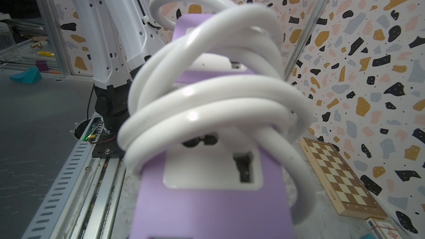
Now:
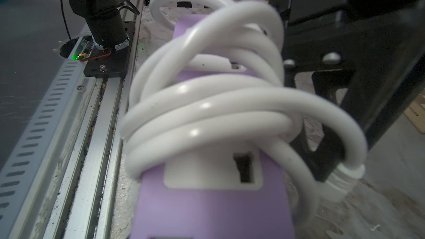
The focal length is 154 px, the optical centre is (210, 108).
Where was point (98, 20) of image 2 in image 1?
[111, 116]
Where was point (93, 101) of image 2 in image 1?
[96, 180]
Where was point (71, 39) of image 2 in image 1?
[86, 121]
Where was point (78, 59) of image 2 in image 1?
[88, 140]
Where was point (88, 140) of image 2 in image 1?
[88, 216]
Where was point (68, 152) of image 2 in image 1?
[72, 227]
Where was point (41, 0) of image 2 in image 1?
[64, 83]
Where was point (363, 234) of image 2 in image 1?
out of view
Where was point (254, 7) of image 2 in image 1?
moved
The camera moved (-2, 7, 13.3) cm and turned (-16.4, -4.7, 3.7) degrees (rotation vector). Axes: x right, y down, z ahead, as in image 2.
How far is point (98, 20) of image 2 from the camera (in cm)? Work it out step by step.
Match in image 1: (111, 116)
Lens distortion: small, but non-square pixels can throw off triangulation
Depth by eye: about 28.5 cm
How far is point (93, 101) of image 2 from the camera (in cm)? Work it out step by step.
Match in image 1: (96, 180)
Lens distortion: small, but non-square pixels can throw off triangulation
Depth by eye: about 25.9 cm
